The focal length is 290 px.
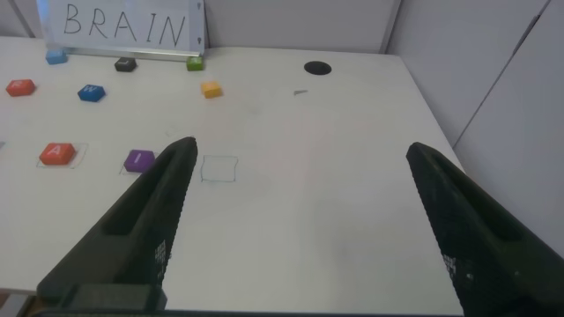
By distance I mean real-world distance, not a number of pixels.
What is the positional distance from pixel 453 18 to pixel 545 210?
13.24 inches

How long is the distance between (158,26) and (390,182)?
0.548m

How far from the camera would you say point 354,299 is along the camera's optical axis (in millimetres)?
292

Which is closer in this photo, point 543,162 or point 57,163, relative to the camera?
point 543,162

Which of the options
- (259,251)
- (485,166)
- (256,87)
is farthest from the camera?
(256,87)

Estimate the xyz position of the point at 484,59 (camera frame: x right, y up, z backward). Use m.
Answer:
(0.304, 0.153, -0.422)

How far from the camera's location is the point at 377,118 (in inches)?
19.74

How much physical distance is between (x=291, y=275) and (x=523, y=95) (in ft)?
1.199

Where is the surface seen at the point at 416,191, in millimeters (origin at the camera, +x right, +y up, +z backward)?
(187, -41, -392)

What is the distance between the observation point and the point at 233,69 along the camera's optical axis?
0.596 m

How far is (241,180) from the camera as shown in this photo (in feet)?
1.293

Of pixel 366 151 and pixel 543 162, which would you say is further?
pixel 366 151

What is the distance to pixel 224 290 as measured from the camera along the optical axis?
29.3cm

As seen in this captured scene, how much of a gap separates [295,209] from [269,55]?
413 millimetres

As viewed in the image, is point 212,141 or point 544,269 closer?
point 544,269

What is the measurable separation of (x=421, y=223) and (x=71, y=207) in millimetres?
437

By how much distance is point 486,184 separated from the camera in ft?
1.373

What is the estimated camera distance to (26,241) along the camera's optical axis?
319mm

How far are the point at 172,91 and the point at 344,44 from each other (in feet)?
1.312

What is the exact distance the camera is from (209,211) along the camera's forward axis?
1.176ft

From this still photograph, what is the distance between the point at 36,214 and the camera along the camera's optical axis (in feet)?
1.127

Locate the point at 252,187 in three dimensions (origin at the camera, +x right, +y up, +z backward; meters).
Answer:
(-0.037, -0.034, -0.388)

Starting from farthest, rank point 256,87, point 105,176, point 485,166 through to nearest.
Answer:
1. point 256,87
2. point 485,166
3. point 105,176
